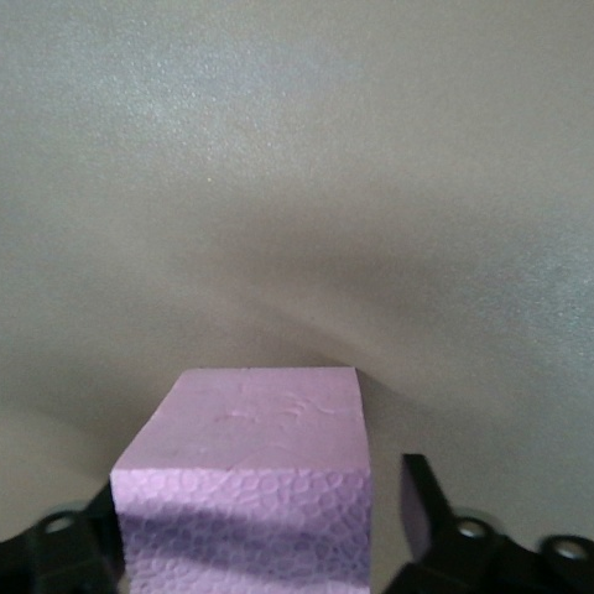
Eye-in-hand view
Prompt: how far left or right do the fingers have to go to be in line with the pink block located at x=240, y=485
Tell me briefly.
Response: Something like 0.5 centimetres left.

